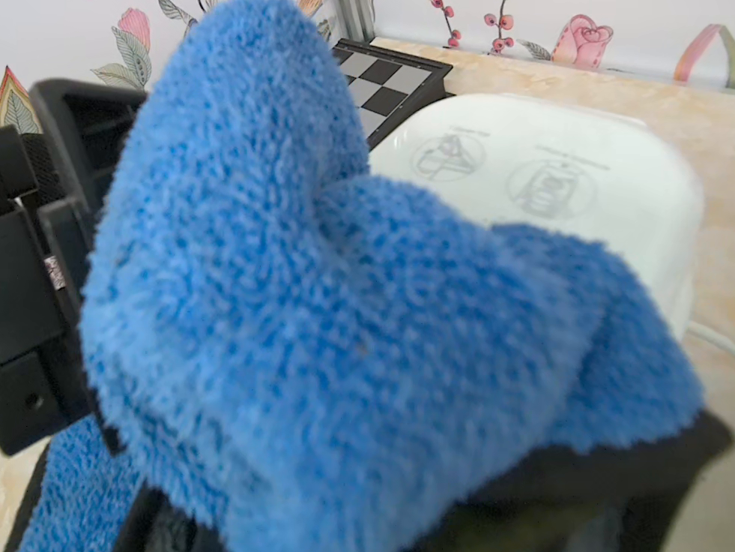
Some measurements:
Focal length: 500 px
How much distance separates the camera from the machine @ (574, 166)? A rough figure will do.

approximately 16 cm

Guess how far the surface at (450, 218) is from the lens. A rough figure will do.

approximately 7 cm

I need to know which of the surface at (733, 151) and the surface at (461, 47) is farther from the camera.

the surface at (461, 47)

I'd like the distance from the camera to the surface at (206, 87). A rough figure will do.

approximately 7 cm

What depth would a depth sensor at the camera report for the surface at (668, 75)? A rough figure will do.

approximately 52 cm

